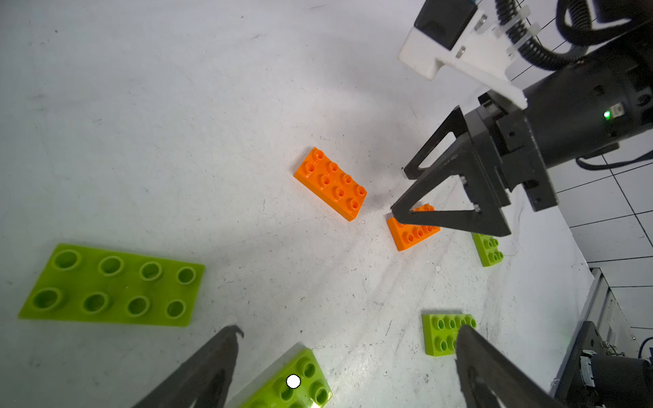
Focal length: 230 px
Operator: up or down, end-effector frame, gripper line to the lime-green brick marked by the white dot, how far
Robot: Down 6.3 cm.
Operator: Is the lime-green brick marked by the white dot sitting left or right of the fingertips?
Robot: Left.
